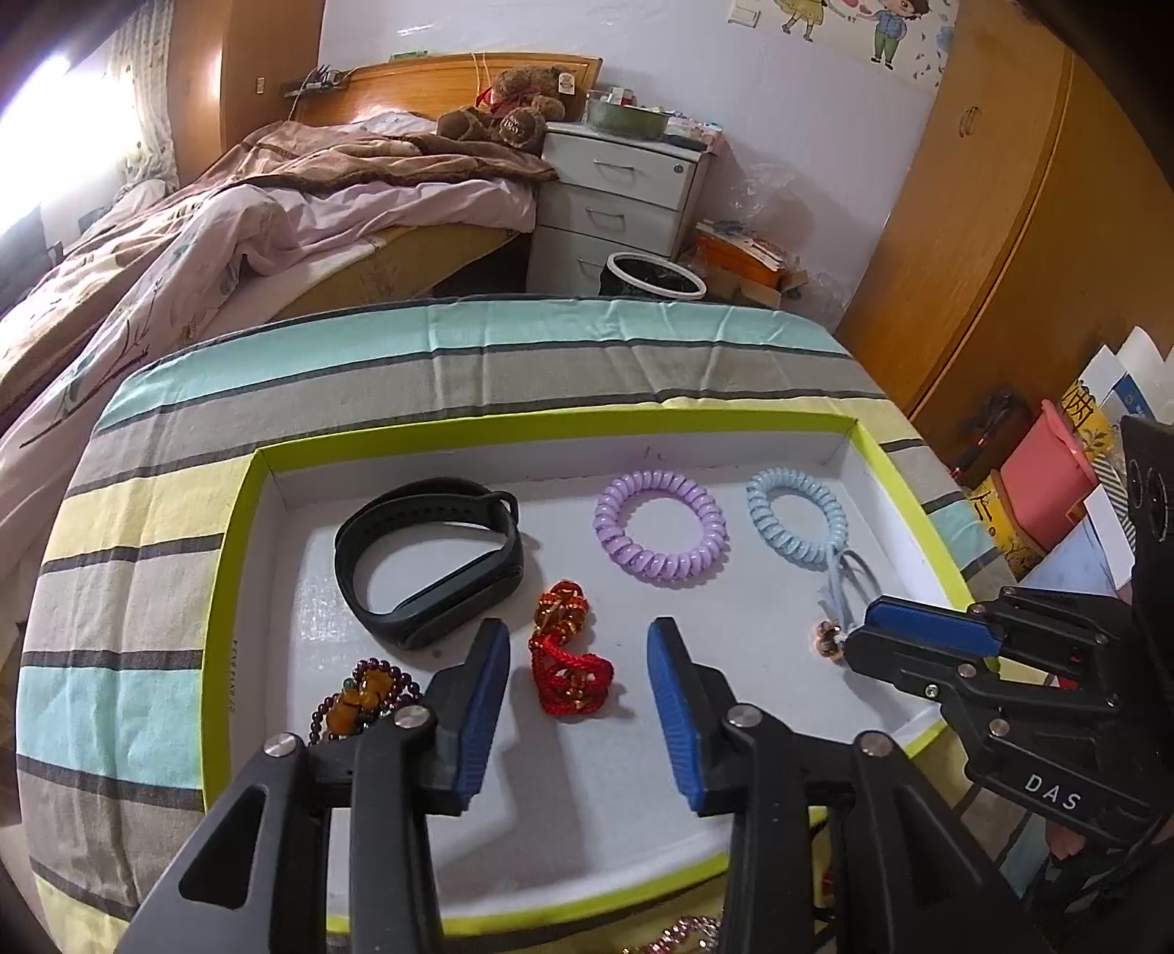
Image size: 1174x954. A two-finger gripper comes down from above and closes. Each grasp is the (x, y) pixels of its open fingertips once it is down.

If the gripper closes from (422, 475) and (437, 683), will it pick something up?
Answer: No

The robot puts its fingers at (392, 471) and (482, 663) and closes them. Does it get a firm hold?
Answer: No

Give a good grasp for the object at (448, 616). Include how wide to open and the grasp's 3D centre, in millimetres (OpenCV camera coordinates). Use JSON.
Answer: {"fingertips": [[312, 586], [548, 530]], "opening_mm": 87, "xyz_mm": [-52, 15, 147]}

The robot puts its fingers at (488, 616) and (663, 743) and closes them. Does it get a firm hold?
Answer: No

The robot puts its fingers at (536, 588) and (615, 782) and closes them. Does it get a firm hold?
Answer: No

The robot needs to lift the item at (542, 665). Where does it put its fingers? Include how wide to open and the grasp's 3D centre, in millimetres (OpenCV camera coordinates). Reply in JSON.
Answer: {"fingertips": [[473, 660], [660, 670]], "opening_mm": 59, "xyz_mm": [-4, 48, 133]}

